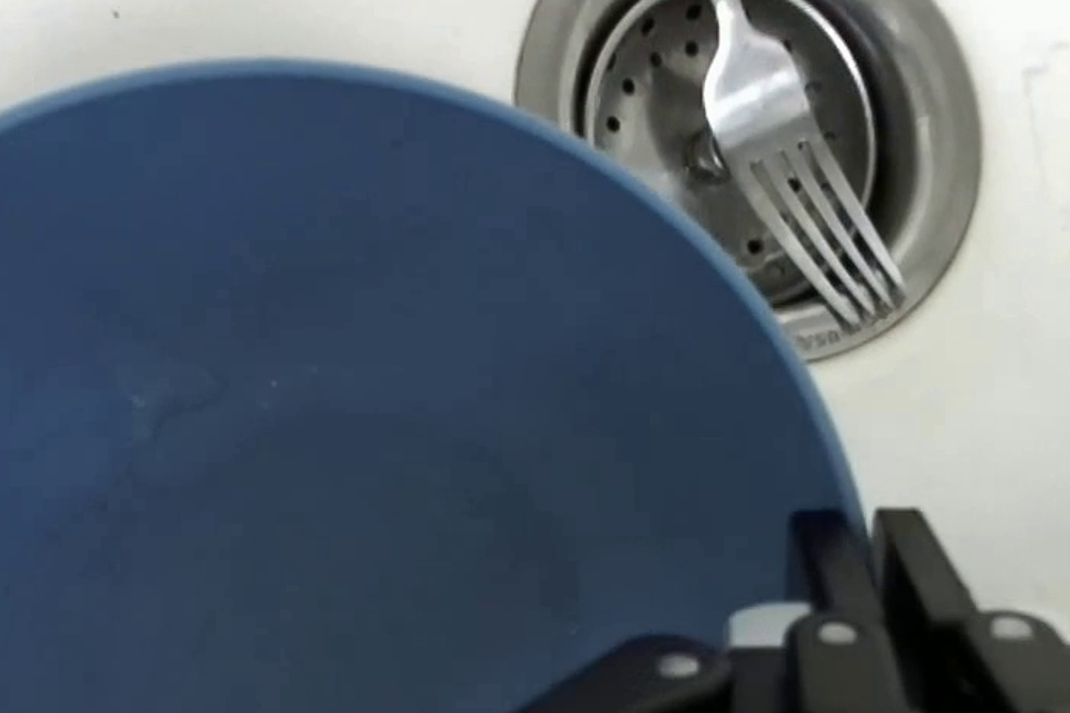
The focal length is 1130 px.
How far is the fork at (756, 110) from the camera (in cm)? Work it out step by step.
Real size ≈ 2.6 cm
Edge pixels: (712, 133), (804, 87)
Apparent size = √((804 − 712)² + (133 − 87)²) = 103 px
Depth = focal length × real size / apparent size = 1130 × 2.6 / 103 = 28.5 cm
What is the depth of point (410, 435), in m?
0.213
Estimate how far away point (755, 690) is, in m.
0.125
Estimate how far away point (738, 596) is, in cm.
19.6
